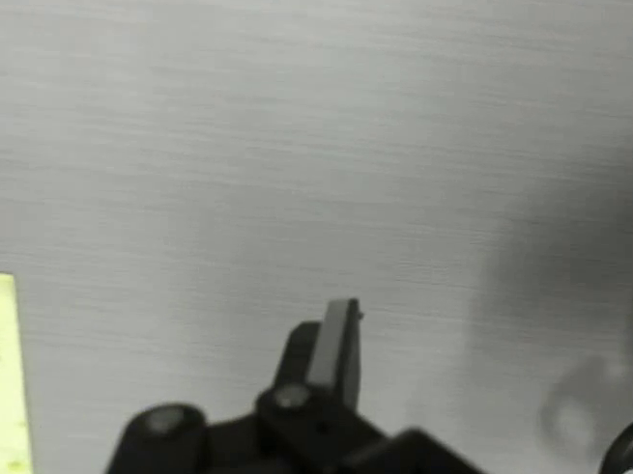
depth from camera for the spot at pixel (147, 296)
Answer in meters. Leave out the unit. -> 0.505
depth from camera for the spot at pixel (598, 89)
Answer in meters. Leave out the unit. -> 0.394
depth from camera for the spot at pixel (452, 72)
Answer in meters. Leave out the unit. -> 0.406
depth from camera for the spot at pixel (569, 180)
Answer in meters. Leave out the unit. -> 0.420
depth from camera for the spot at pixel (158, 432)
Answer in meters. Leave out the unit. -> 0.107
